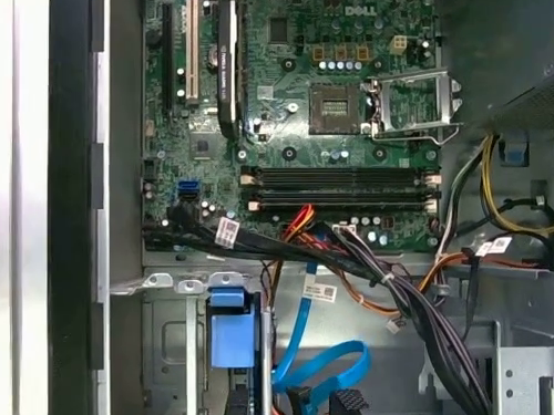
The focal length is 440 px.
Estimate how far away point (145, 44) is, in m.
0.365
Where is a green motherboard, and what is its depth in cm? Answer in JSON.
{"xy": [311, 33], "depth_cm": 36.8}
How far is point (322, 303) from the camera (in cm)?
37.9
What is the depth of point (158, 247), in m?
0.358
